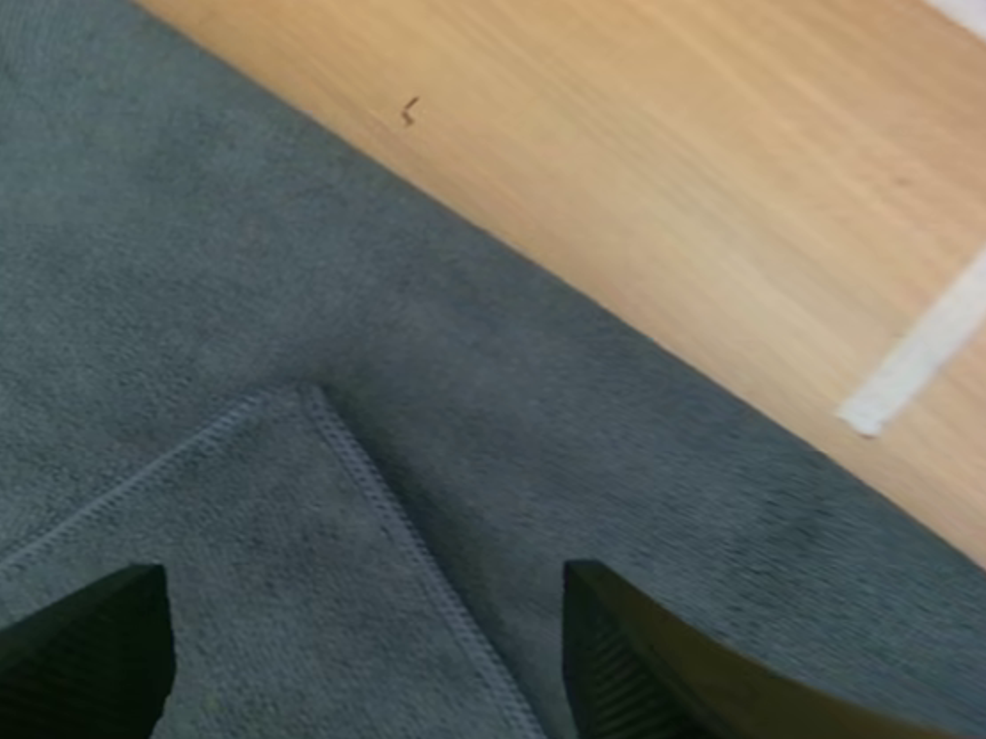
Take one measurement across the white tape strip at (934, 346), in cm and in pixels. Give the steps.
Real size ≈ 1.2 cm
Edge pixels: (914, 327), (948, 358)
Size in pixels = √((948 − 914)² + (358 − 327)²) = 46 px
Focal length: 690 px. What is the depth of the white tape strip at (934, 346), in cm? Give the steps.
Distance = focal length × real size ÷ size in pixels = 690 × 1.2 ÷ 46 = 18.0 cm
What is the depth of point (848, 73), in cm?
19.5
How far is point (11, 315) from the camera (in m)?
0.20
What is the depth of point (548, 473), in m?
0.18
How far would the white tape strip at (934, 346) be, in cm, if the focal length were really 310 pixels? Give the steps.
Distance = focal length × real size ÷ size in pixels = 310 × 1.2 ÷ 46 = 8.1 cm
